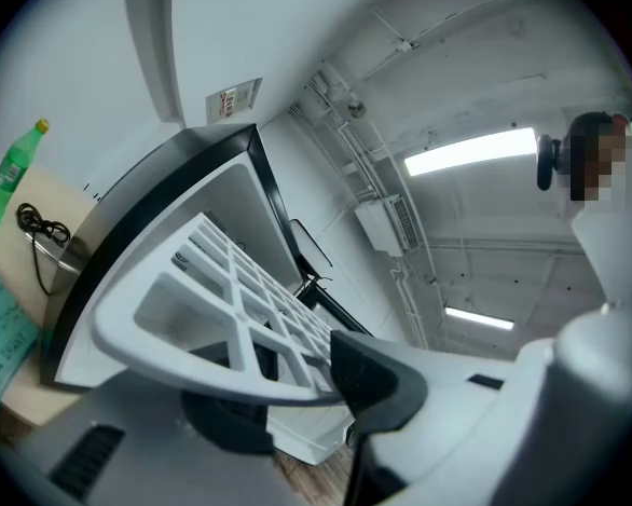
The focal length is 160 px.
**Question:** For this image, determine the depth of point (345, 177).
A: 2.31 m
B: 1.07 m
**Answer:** A

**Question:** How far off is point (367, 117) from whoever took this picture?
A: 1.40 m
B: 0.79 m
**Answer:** A

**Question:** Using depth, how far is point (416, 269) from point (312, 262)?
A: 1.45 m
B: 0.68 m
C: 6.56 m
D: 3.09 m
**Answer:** D

